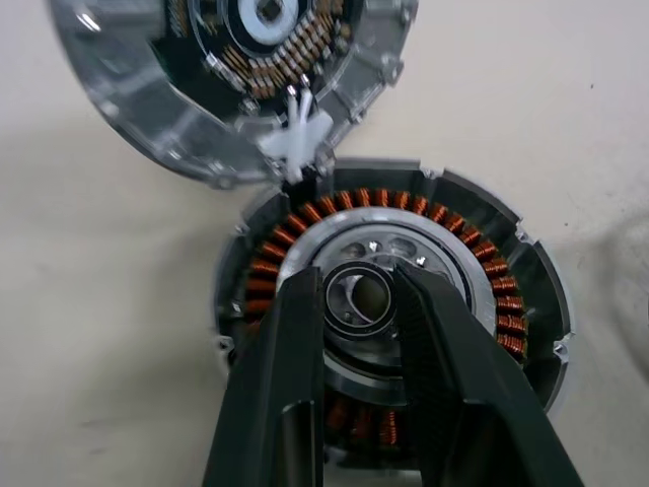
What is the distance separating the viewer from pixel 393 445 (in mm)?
86

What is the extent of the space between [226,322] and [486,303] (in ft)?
0.227

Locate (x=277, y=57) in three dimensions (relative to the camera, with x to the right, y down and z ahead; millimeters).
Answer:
(-12, -50, 106)

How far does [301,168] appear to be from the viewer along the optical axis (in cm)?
12.5

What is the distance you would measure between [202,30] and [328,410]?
93mm

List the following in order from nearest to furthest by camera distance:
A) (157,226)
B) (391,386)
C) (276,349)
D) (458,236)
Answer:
(276,349) → (391,386) → (458,236) → (157,226)

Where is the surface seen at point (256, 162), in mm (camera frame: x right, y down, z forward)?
(-20, -24, 115)

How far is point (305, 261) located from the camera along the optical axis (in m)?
0.114

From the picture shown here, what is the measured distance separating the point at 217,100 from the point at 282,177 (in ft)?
0.097

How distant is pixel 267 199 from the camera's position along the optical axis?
0.122m

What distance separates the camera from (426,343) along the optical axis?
0.073 m

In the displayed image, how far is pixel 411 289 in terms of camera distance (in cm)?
8.7

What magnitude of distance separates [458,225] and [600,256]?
65 mm

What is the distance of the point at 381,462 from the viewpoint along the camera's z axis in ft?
0.268

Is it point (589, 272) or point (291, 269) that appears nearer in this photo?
point (291, 269)

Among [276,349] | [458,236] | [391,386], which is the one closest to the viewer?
[276,349]

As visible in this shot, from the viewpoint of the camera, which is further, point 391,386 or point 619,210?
point 619,210

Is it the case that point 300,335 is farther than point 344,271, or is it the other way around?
point 344,271

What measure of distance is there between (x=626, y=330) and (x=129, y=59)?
16.2 cm

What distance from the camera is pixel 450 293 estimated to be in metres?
0.082

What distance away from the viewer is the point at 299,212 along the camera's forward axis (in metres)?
0.128

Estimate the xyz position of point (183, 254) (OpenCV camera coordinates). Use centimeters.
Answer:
(-5.0, 0.3, 14.3)

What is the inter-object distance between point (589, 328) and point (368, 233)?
0.081 metres
